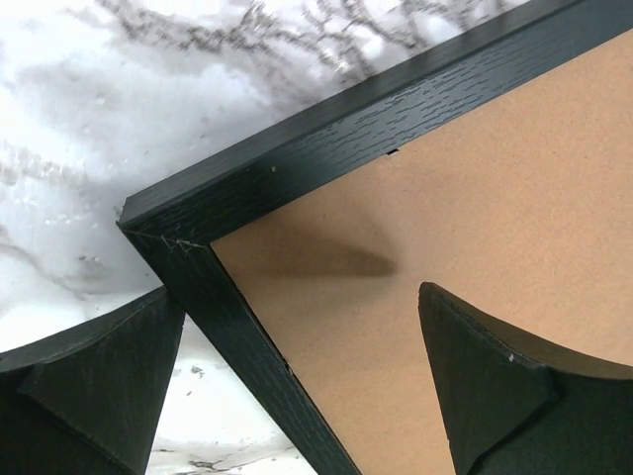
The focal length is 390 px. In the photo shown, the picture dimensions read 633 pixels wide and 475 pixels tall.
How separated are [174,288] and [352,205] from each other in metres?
0.070

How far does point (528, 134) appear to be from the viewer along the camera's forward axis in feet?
0.504

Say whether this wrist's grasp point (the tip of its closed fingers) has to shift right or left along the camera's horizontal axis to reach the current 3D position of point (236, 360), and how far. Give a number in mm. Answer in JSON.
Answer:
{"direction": "left", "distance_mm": 26}

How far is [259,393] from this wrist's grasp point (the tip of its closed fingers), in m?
0.053

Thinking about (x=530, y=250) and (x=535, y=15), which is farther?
(x=530, y=250)

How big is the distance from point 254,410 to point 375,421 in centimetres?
6.5

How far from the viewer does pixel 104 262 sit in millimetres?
143

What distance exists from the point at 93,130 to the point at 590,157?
19.8 centimetres

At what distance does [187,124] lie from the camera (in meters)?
0.131

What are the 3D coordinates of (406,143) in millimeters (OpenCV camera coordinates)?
(31, -35, 140)

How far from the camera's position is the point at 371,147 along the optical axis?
129 mm

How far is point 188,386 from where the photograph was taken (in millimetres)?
182

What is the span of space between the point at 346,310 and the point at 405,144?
72 mm

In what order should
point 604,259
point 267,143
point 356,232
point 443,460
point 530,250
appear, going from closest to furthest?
point 267,143
point 356,232
point 530,250
point 604,259
point 443,460

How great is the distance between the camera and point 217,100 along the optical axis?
0.130 metres

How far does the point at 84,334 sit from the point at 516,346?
100 mm

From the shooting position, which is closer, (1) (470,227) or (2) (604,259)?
(1) (470,227)

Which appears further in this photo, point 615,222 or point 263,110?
point 615,222

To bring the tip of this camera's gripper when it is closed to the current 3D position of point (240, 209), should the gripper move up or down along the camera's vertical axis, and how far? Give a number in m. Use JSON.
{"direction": "up", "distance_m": 0.029}

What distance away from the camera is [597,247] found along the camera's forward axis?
19.9cm

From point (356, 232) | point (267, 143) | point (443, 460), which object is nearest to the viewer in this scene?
point (267, 143)

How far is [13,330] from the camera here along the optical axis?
0.473 feet

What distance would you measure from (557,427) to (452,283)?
11.9 centimetres

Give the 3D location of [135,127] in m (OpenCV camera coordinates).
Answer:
(-0.061, -0.038, 0.126)

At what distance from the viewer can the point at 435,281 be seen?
0.175 meters

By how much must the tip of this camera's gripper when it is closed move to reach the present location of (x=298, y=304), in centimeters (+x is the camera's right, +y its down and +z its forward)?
(-0.2, 0.6, 0.9)

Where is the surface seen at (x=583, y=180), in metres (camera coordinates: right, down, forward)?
(0.119, -0.028, 0.174)
